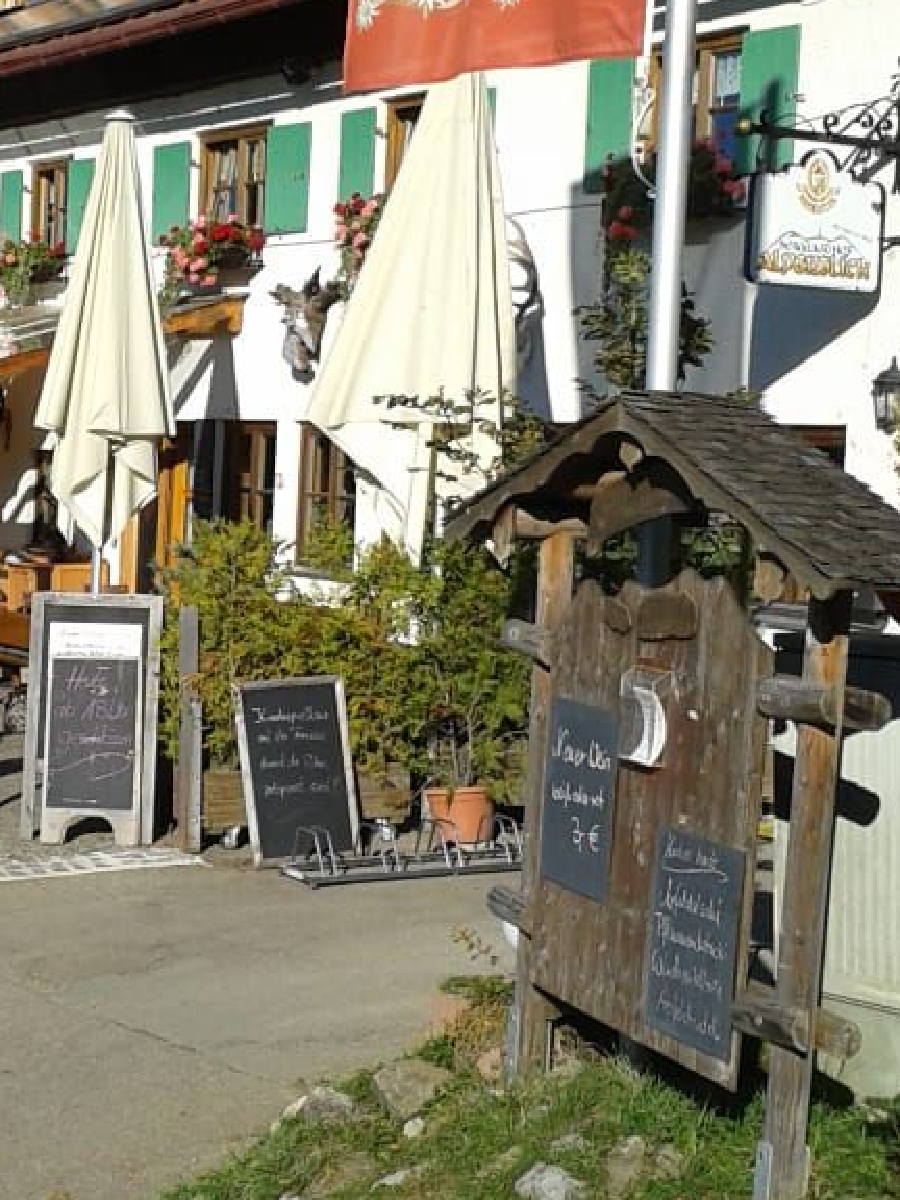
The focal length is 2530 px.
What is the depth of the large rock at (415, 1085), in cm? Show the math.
Edge pixels: (371, 1082), (448, 1082)
True span ≈ 25.2 cm
Span in pixels = 448 − 371 = 77 px
Distance from the camera = focal length × true span / span in pixels = 2530 × 25.2 / 77 = 828.0 cm
